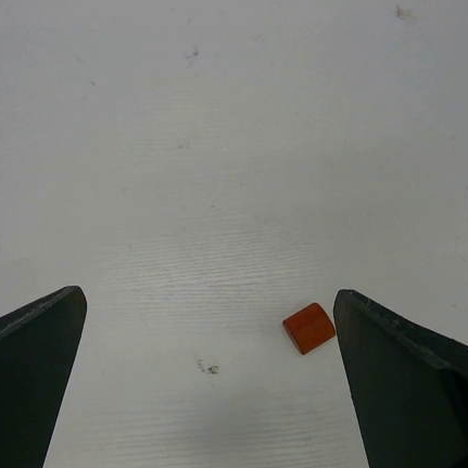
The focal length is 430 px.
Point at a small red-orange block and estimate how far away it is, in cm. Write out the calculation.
Pixel: (310, 328)
Edge pixels: (300, 311), (319, 344)
Span in the image = √((319 - 300)² + (344 - 311)²) = 38 px
Real span ≈ 2.7 cm
Distance = focal length · real span / span in the image = 430 · 2.7 / 38 = 30.6 cm
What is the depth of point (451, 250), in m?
0.335
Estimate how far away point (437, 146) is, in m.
0.352
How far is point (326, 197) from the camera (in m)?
0.347
